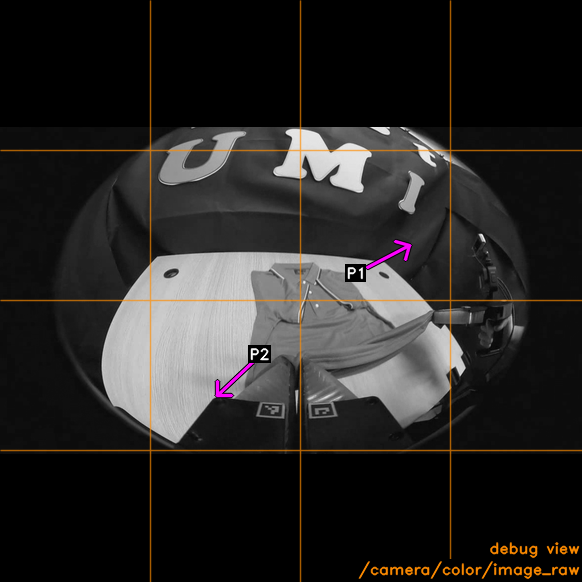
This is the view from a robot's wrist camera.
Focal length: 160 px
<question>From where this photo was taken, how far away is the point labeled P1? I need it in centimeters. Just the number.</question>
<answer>62.7</answer>
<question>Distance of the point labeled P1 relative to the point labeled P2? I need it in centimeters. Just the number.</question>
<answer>97.5</answer>
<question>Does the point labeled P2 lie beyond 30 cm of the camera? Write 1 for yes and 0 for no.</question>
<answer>0</answer>
